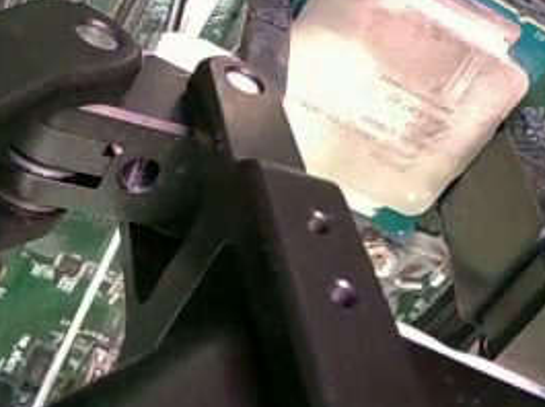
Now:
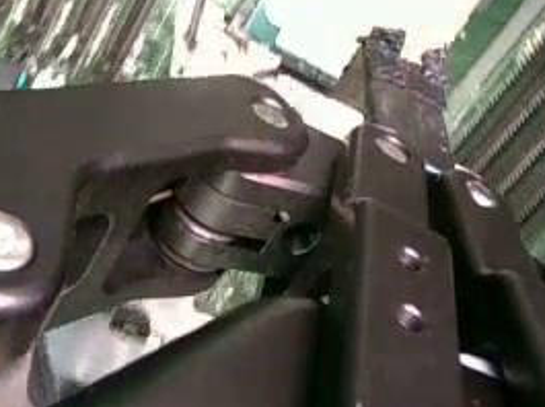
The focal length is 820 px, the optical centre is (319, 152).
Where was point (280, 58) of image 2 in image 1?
hidden
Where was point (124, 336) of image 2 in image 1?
out of view
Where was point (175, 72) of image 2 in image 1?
hidden
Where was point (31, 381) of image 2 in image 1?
on the gripper
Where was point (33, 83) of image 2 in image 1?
out of view
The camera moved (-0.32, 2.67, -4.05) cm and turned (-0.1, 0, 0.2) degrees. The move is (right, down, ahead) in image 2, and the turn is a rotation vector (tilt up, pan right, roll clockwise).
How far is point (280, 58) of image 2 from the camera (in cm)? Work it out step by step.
Match in image 1: hidden, so can't triangulate
Depth ≈ 20.4 cm
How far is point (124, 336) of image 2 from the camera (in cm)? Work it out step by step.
Match in image 1: out of view, so can't triangulate
Depth ≈ 28.7 cm
